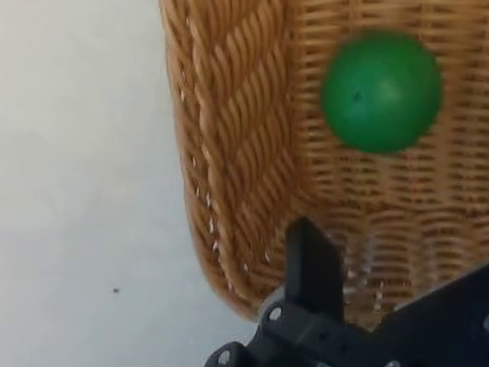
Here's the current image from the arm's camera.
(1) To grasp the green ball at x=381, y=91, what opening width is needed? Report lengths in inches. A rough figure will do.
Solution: I'd estimate 2 in.
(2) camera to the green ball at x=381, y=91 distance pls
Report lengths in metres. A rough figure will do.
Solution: I'd say 0.29 m.
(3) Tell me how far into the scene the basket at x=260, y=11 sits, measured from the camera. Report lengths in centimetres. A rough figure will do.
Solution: 29 cm from the camera.
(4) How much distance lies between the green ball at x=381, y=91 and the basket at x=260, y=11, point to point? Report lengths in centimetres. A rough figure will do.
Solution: 5 cm or so.
